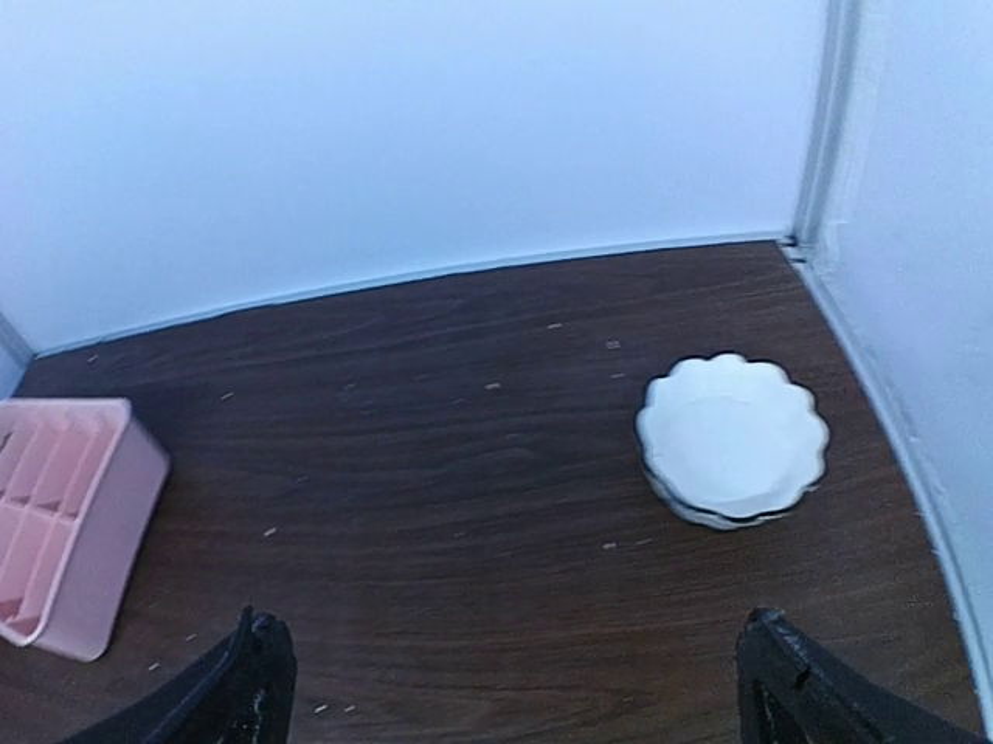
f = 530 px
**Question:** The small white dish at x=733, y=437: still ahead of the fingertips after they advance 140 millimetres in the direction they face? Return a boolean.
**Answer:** True

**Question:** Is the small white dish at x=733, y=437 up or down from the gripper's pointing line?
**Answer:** Down

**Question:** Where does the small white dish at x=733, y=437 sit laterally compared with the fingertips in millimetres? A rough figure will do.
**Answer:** Right 171 millimetres

